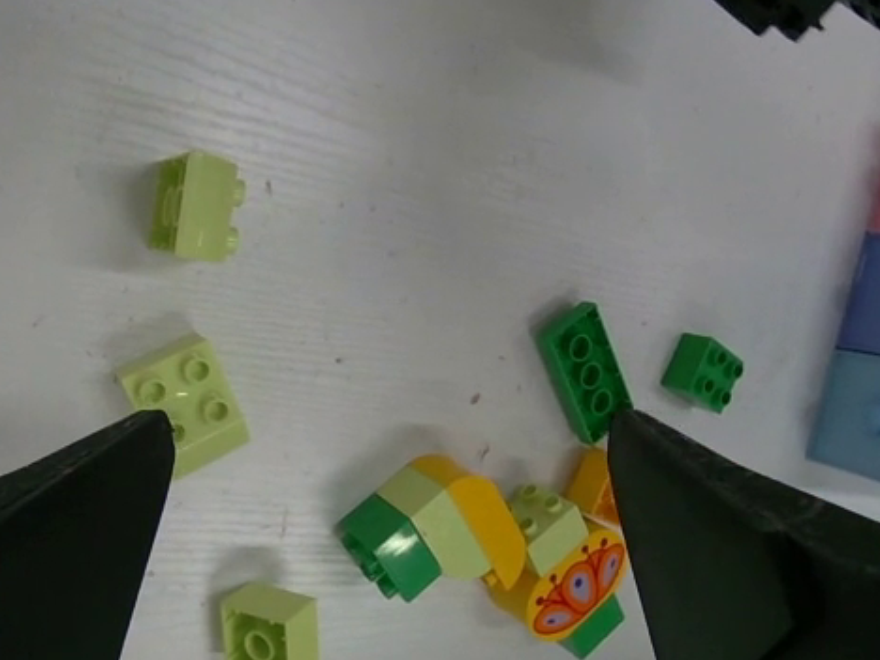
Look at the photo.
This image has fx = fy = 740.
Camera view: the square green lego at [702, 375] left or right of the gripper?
Right
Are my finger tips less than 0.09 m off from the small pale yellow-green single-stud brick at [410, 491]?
Nope
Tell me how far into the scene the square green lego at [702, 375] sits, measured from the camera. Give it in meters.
0.380 m
